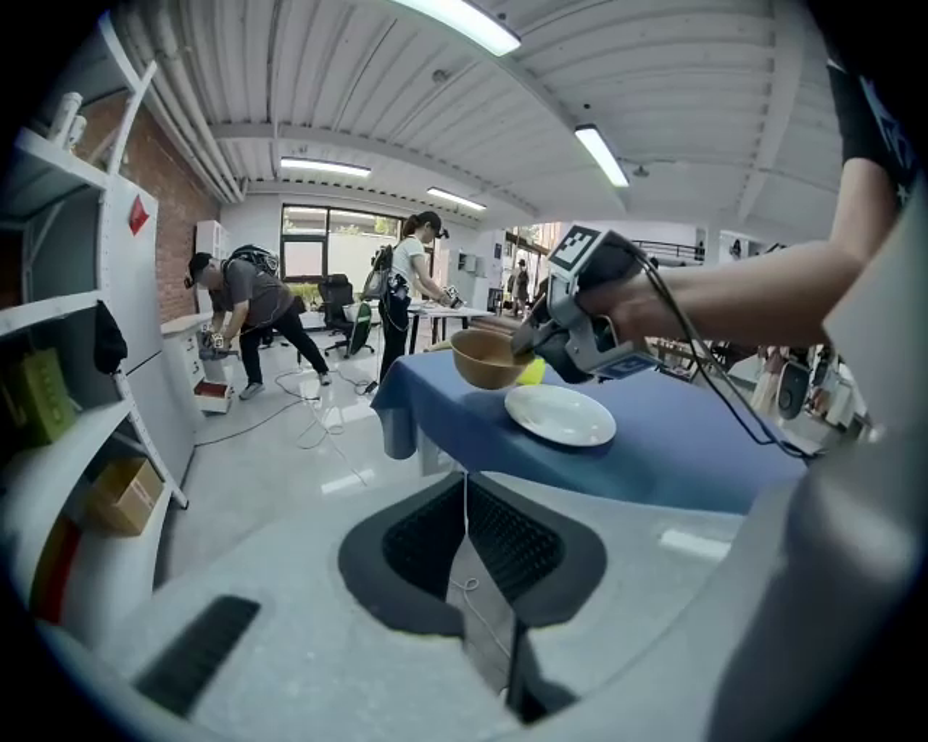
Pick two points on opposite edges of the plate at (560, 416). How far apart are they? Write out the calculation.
True size ≈ 15.0 cm
Opposite edges: (505, 397), (616, 434)
Apparent size = √((616 − 505)² + (434 − 397)²) = 117 px
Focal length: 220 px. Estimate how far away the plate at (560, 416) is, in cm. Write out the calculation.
Depth = focal length × true size ÷ apparent size = 220 × 15.0 ÷ 117 = 28.2 cm
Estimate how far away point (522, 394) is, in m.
0.32
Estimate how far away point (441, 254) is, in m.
4.94
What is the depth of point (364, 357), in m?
2.76
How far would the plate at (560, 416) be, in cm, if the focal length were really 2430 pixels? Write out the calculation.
Depth = focal length × true size ÷ apparent size = 2430 × 15.0 ÷ 117 = 311.5 cm
